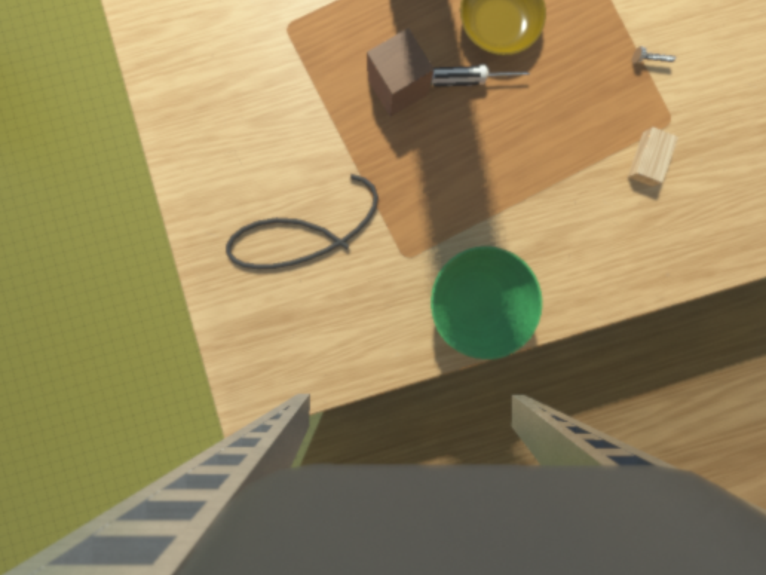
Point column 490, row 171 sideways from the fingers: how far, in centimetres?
Probably 12.5 centimetres right.
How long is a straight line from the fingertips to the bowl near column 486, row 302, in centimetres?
Looks like 35.8 centimetres.
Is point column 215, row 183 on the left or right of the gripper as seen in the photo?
Left, that's it.
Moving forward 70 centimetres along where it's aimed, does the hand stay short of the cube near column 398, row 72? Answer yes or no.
no
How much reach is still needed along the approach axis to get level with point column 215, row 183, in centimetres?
33.9 centimetres along the approach axis.
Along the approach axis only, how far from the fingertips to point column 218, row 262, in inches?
13.2 inches forward.
